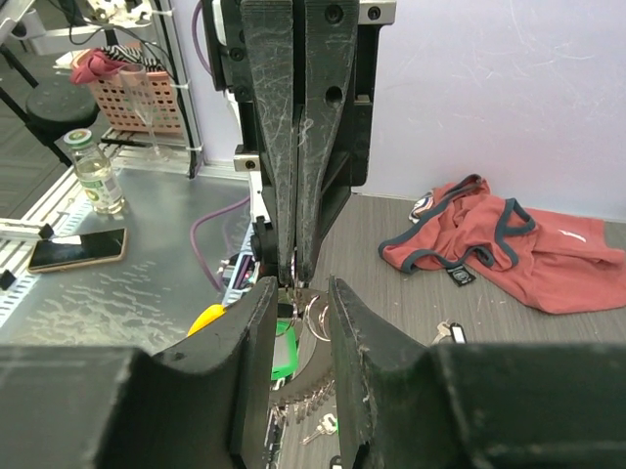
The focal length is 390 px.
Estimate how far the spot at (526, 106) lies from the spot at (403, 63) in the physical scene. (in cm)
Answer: 24.6 cm.
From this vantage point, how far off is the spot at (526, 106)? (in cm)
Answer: 70.9 cm.
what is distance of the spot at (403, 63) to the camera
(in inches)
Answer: 27.2 in.
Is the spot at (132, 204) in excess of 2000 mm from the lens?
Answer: No.
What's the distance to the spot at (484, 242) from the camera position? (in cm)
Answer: 68.9 cm.
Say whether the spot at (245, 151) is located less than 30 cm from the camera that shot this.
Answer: Yes.
